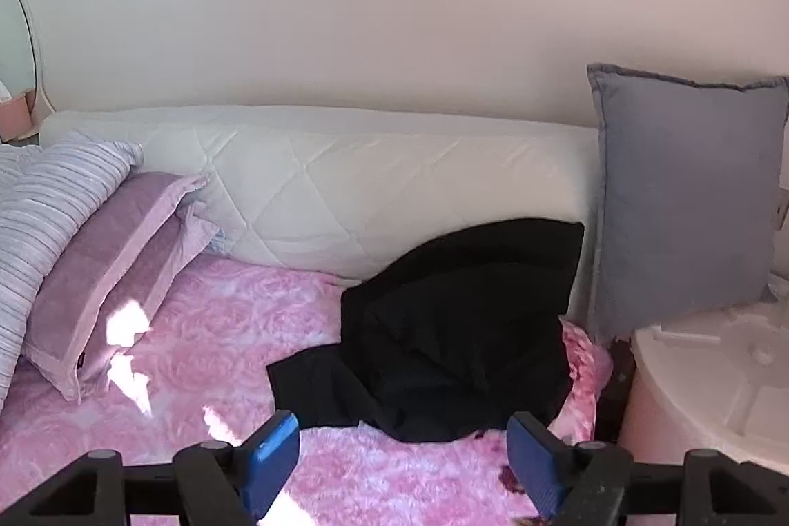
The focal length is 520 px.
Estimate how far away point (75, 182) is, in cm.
76.0
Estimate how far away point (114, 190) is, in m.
0.84
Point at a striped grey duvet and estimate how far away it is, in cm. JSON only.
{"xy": [39, 203], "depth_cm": 71.2}
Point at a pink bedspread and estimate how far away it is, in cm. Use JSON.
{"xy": [365, 495], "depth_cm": 59.6}
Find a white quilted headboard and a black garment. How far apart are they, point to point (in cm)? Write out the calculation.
White quilted headboard: at (335, 190), depth ≈ 86.0 cm
Black garment: at (449, 339), depth ≈ 64.1 cm
Difference in the image plane ≈ 29.1 cm
Depth difference = 86.0 − 64.1 = 21.9 cm
Straight-line distance = √(difference in the image plane² + depth difference²) = √(29.1² + 21.9²) = 36.4 cm
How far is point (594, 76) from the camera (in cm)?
61.9
